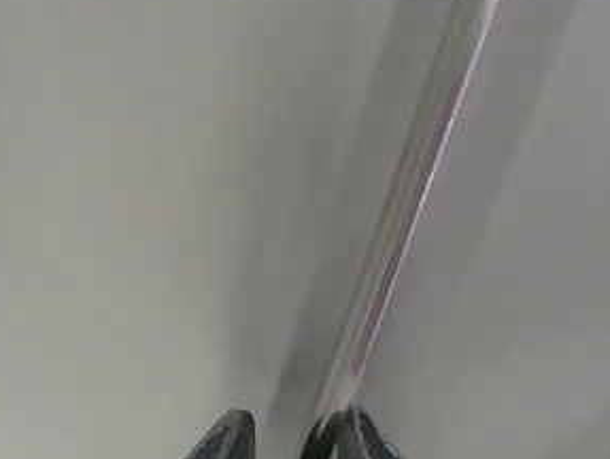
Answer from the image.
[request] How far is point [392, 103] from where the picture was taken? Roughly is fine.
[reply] Approx. 6 inches
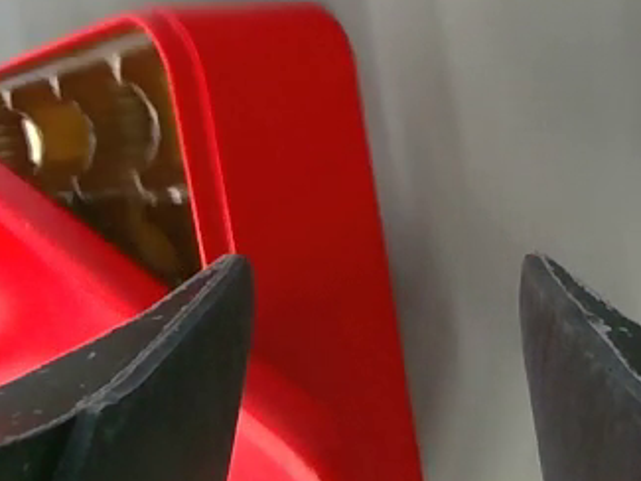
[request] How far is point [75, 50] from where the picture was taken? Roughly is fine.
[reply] Approx. 9 inches
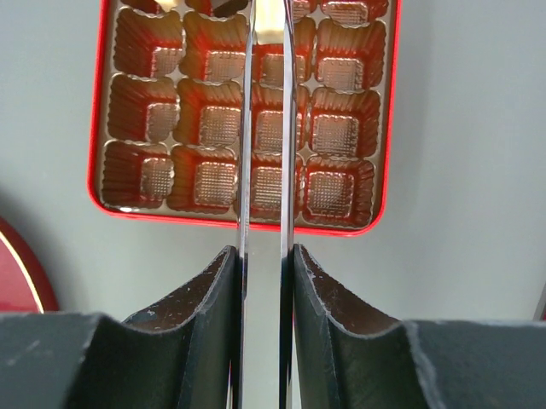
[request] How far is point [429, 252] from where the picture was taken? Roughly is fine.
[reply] Approx. 10 inches
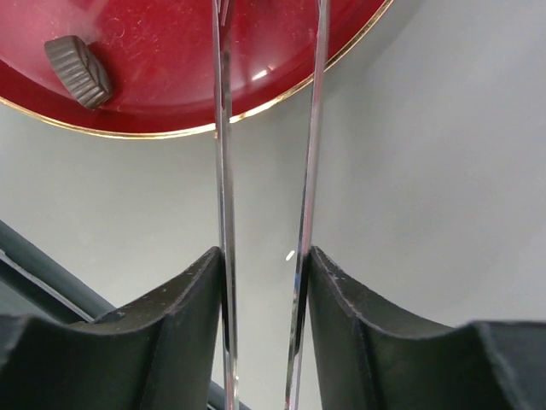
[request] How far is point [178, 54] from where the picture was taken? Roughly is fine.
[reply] Approx. 7 inches
